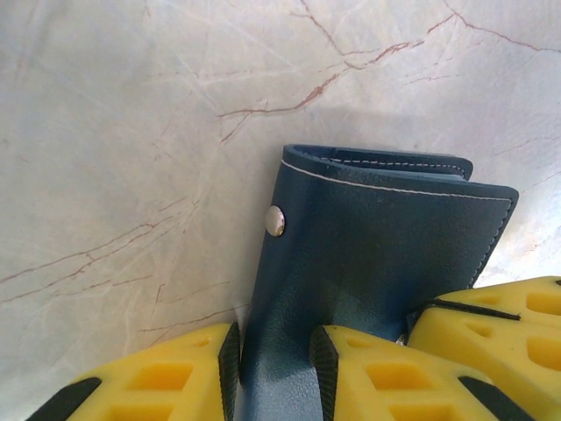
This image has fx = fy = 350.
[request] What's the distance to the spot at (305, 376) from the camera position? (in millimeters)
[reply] 96 mm
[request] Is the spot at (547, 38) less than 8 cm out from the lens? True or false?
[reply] false
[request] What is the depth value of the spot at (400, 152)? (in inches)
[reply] 3.7 in
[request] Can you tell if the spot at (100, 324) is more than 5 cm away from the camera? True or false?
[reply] true
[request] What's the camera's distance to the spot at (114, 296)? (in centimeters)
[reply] 7.4 cm
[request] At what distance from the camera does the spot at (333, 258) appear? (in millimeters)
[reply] 79 mm
